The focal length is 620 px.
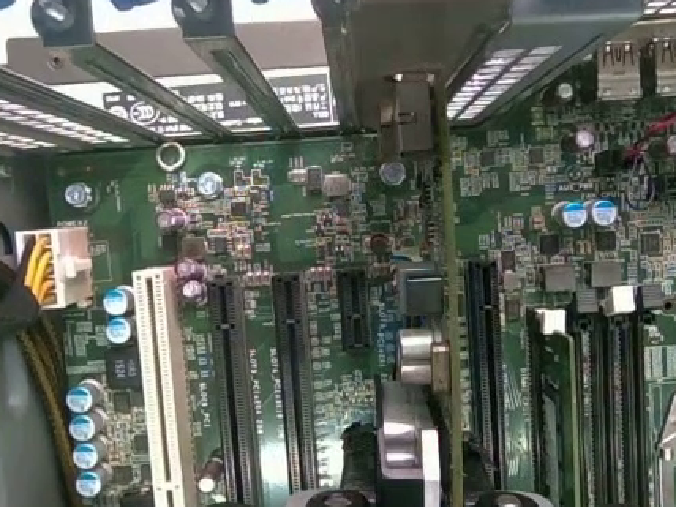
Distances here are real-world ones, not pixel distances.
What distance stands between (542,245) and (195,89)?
121 mm

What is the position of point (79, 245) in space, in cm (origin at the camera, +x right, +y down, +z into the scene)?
(-7.9, -0.2, 19.6)

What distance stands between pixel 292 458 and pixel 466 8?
156 millimetres

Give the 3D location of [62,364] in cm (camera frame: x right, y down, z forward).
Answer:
(-8.8, 3.6, 20.4)

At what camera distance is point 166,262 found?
0.203 meters

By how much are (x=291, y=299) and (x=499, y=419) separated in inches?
3.04

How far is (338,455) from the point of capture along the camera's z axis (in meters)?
0.203

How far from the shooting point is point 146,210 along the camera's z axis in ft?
0.663

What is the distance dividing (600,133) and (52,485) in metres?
0.209

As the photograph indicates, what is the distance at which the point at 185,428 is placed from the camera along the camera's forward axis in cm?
20.0

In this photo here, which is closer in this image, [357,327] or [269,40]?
[269,40]

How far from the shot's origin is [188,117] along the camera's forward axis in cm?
16.0

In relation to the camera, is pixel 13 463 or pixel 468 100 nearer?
pixel 468 100

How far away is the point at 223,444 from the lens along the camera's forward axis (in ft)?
0.666

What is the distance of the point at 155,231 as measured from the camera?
0.664 feet

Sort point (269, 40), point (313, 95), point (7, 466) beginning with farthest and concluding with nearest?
point (7, 466) → point (313, 95) → point (269, 40)

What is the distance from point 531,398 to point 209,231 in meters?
0.118

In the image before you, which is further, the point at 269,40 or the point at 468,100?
the point at 468,100

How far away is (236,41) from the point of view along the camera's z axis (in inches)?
3.83

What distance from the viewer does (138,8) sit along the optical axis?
9.1 cm

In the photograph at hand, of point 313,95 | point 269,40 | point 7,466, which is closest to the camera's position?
point 269,40

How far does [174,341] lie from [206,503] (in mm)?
55

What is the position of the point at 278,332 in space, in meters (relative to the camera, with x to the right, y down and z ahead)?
(-0.019, 0.025, 0.201)
